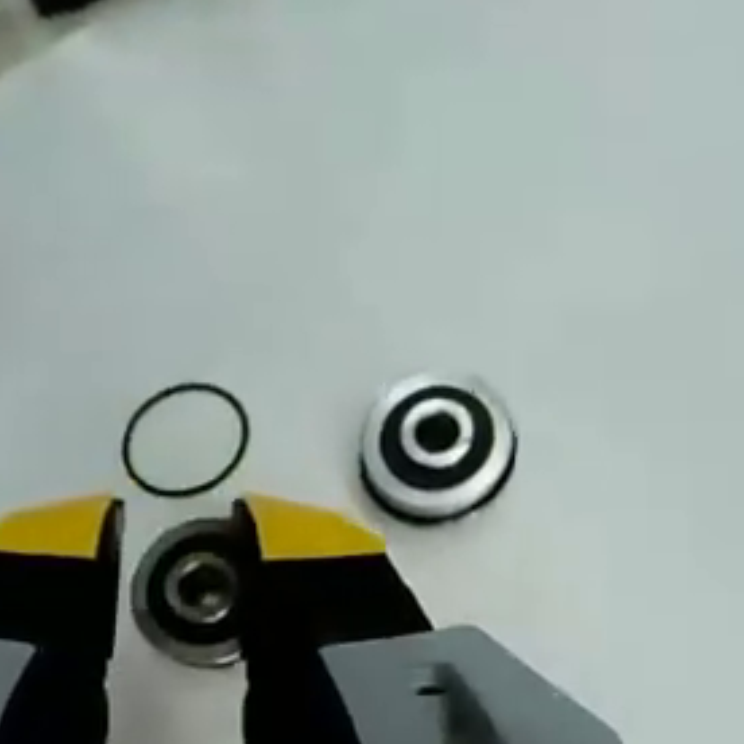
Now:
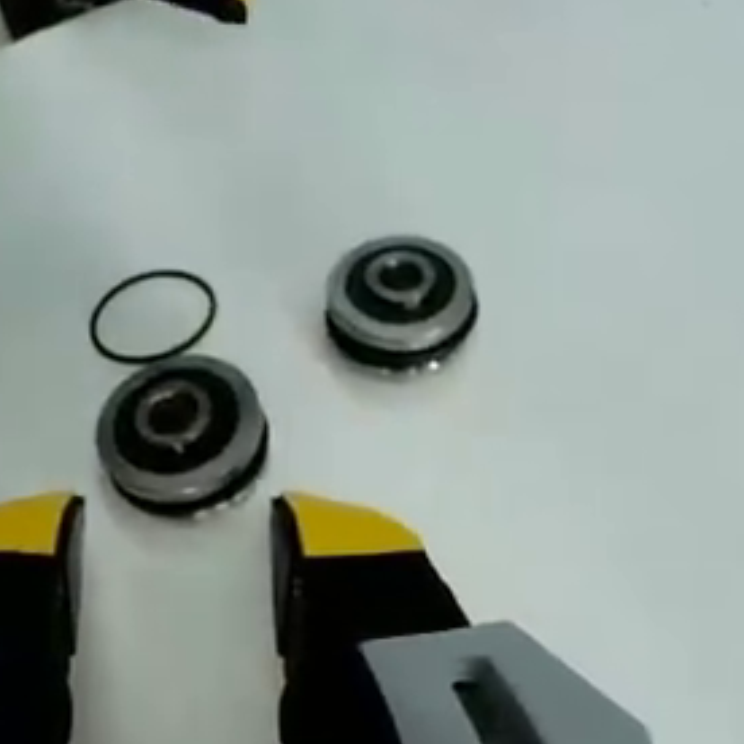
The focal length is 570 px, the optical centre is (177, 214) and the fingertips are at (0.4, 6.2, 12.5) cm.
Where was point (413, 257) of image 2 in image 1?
[449, 405]
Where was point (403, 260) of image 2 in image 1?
[438, 409]
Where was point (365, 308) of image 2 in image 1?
[397, 468]
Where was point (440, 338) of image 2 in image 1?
[473, 501]
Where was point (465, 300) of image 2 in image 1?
[503, 448]
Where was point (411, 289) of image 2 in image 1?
[447, 449]
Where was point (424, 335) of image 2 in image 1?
[457, 501]
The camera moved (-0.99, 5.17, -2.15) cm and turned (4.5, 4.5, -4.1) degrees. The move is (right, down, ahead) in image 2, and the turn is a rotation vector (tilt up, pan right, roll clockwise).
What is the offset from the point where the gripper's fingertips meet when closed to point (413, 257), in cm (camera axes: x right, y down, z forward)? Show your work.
In image 1: (449, 405)
Lens distortion: too large to triangulate
Estimated depth ≈ 15.2 cm
Right of the camera ≈ 6.7 cm
Down from the camera ≈ 1.2 cm
Offset = (right, down, depth) - fingertips = (6.7, 1.2, 15.2) - (0.4, 6.2, 12.5) = (6.3, -5.0, 2.7) cm
Between the fingers? no
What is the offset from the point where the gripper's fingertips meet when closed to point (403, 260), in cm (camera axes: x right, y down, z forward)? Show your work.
In image 1: (438, 409)
Lens distortion: too large to triangulate
Estimated depth ≈ 15.3 cm
Right of the camera ≈ 6.4 cm
Down from the camera ≈ 1.3 cm
Offset = (right, down, depth) - fingertips = (6.4, 1.3, 15.3) - (0.4, 6.2, 12.5) = (6.0, -4.9, 2.8) cm
Between the fingers? no
